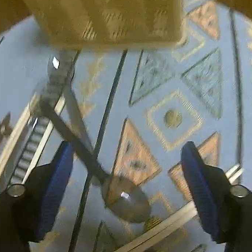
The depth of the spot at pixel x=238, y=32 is 9.2 inches.
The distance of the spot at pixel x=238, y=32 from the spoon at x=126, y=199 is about 8.9 inches.
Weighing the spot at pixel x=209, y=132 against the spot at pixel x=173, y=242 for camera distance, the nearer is the spot at pixel x=173, y=242.
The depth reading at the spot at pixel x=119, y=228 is 7.1 inches.
